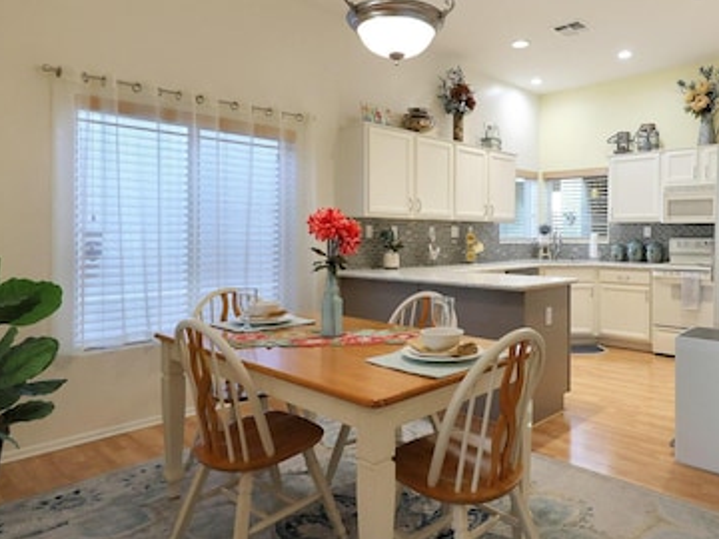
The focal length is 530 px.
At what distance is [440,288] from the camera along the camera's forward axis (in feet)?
12.0

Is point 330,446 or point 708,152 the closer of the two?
point 330,446

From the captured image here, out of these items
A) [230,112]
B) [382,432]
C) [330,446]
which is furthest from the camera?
[230,112]

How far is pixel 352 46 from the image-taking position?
14.6ft

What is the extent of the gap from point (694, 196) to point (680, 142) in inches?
26.8

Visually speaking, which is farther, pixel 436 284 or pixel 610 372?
pixel 610 372

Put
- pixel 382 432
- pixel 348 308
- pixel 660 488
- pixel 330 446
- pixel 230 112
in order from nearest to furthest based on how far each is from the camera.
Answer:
pixel 382 432 → pixel 660 488 → pixel 330 446 → pixel 230 112 → pixel 348 308

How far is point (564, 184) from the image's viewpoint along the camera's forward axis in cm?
633

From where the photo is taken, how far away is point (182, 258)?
142 inches

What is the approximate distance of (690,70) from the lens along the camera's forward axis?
16.3 ft

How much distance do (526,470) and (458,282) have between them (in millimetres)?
1634

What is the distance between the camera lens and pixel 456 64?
5201mm

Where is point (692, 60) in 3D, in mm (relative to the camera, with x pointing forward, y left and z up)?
(4851, -3409, 2136)

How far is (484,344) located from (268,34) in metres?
2.97

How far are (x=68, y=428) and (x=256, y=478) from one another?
1.32 m

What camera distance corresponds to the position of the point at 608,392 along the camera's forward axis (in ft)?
12.8

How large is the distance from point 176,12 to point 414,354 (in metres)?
2.89

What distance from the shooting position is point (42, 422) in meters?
3.25

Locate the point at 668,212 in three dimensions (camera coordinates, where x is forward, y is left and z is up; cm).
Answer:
(499, -317, 58)

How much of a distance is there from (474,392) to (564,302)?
2.15 m

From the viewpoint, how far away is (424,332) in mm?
1910

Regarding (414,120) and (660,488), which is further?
(414,120)

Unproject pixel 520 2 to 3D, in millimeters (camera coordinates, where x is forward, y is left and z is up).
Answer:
(3818, -1251, 2059)
